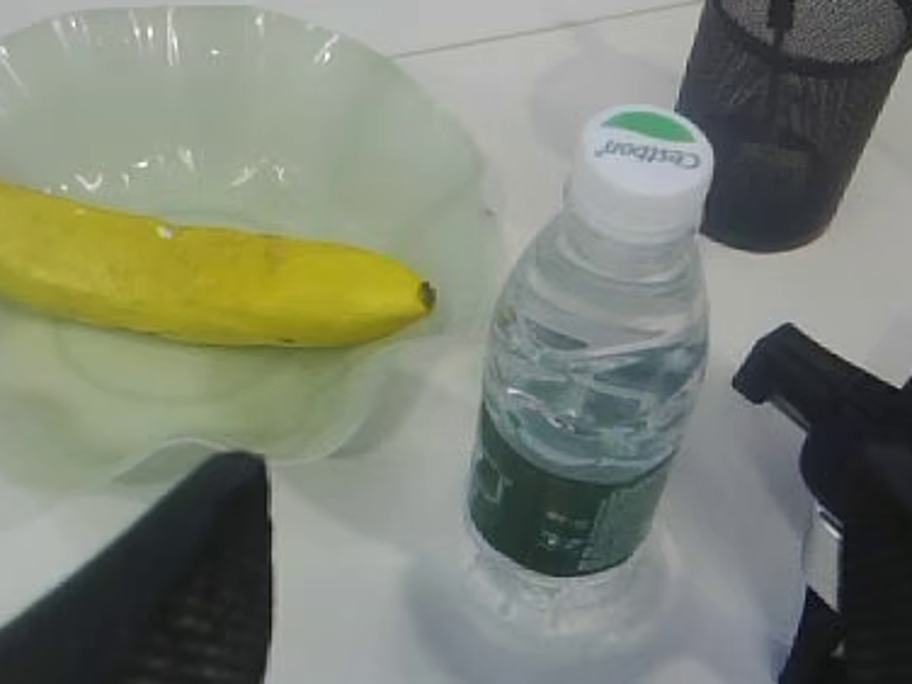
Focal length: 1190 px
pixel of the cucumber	not in frame
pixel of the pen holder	column 796, row 90
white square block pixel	not in this picture
